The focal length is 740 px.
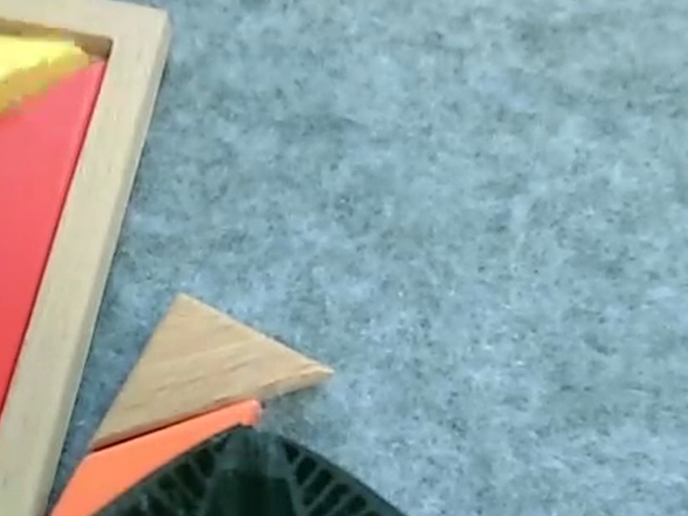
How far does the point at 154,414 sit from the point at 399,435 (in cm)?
4.8

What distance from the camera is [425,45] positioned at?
179 mm

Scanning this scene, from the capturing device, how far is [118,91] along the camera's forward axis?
0.518 feet

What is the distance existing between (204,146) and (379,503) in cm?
9.2

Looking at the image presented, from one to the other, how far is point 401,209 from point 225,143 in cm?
4.1

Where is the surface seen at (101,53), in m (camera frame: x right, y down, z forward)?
(-0.053, -0.045, 0.165)

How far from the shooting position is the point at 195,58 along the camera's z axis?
17.2cm

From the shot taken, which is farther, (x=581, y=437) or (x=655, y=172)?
(x=655, y=172)

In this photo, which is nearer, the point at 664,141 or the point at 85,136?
the point at 85,136

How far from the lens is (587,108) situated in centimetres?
17.7

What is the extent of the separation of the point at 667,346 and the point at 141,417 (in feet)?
0.356

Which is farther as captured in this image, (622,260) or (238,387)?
(622,260)

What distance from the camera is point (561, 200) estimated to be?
0.553 feet

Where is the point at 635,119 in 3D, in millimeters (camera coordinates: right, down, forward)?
(67, -31, 178)

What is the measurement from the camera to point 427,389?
152 millimetres

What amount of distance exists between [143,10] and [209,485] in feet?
0.354

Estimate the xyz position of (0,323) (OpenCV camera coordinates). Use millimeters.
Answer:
(-65, 12, 139)

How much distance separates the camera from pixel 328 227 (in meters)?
0.161

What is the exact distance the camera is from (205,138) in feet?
0.542

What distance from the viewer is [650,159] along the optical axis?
0.174 m

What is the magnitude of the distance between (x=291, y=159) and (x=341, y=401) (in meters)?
0.054
